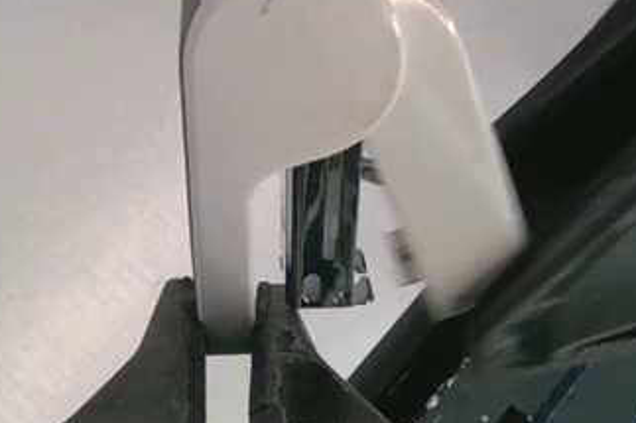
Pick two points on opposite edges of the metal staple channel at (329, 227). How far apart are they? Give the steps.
True span ≈ 1.0 cm
Opposite edges: (286, 231), (356, 225)
Span in pixels = √((356 − 286)² + (231 − 225)²) = 70 px
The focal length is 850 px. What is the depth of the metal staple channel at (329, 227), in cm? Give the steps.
Distance from the camera = focal length × true span ÷ span in pixels = 850 × 1.0 ÷ 70 = 12.1 cm
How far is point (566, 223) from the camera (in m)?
0.12
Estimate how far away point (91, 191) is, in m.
0.27
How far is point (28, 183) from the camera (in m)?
0.26
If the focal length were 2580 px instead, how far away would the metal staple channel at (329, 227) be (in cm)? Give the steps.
Distance from the camera = focal length × true span ÷ span in pixels = 2580 × 1.0 ÷ 70 = 36.9 cm
